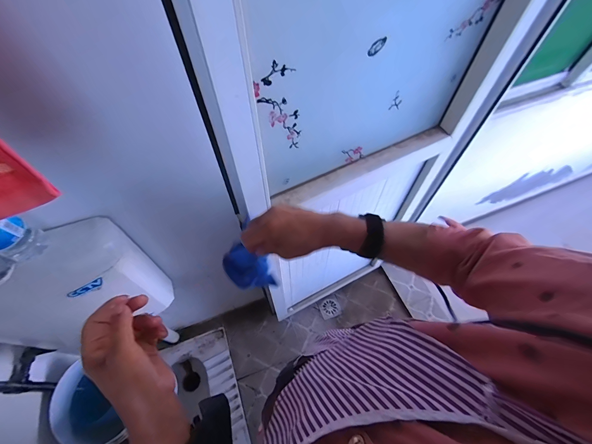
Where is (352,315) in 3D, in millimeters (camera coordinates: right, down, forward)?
(269, 448, 1349)

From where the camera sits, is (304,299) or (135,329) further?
(304,299)

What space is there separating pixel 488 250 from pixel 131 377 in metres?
0.382

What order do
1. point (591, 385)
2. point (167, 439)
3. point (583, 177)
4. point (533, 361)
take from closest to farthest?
point (591, 385) < point (533, 361) < point (167, 439) < point (583, 177)

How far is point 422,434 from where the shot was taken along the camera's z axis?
172mm

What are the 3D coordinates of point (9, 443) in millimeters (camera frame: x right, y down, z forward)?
(-801, 619, 790)

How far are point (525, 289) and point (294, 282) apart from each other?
3.459 ft

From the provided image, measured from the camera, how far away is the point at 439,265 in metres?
0.339

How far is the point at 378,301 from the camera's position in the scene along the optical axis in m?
1.355

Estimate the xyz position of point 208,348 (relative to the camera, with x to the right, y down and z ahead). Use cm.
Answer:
(-39.6, 56.9, 127.5)

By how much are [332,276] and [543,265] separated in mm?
1066

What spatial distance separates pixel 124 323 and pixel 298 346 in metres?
1.090

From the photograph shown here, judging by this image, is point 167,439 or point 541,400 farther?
point 167,439

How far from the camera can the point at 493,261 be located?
280 millimetres

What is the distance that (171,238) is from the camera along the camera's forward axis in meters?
0.794

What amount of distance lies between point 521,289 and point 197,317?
4.287 feet

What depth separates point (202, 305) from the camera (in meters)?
1.283

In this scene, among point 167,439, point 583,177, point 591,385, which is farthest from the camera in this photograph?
point 583,177

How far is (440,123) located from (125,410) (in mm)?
755

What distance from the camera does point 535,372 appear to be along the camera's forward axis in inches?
6.51

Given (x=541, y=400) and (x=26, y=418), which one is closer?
(x=541, y=400)

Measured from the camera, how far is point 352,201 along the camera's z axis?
2.327ft

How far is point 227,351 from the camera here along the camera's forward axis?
1267 millimetres
